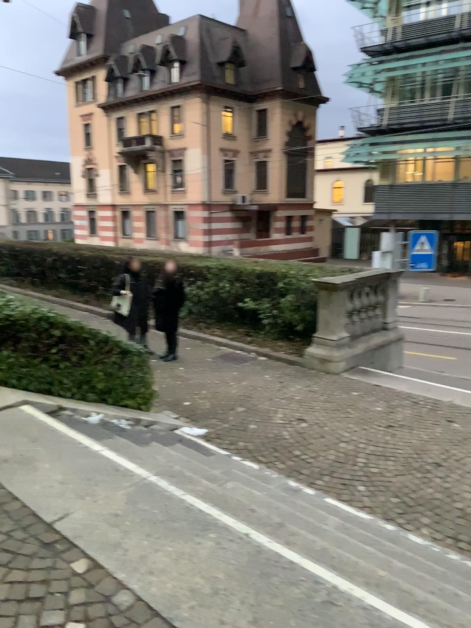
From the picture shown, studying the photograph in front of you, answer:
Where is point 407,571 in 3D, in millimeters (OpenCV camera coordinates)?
(888, 1360, 2682)

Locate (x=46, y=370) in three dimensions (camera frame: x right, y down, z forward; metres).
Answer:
(-1.80, 0.61, 4.99)

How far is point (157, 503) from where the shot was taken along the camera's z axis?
2865 millimetres

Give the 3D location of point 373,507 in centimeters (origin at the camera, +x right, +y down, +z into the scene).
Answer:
(112, 162, 422)

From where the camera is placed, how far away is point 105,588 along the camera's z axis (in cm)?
223

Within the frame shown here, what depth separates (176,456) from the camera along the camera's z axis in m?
3.78

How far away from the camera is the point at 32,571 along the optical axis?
2.31 meters

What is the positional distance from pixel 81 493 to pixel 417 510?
2802mm

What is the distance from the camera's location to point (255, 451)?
4.94m

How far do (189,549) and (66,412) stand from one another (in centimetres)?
215

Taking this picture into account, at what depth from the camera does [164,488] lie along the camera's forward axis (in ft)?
9.77

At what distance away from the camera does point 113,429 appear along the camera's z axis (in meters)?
4.02

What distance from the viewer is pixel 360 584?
2.34 metres

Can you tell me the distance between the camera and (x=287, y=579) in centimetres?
230
